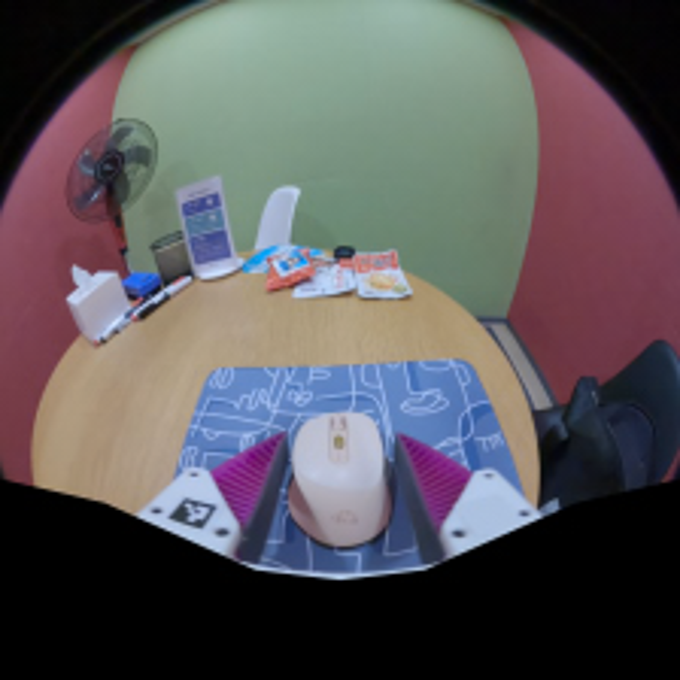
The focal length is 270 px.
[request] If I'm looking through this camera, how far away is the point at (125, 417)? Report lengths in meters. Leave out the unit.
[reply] 0.224
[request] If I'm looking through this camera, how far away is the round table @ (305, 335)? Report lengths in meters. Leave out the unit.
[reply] 0.333
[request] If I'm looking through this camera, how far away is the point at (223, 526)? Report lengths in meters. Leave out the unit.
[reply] 0.066
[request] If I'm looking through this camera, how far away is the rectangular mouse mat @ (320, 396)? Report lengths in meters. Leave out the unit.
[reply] 0.255
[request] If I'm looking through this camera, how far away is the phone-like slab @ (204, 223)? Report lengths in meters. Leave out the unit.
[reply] 0.419
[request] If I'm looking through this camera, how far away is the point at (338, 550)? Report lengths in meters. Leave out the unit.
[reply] 0.141
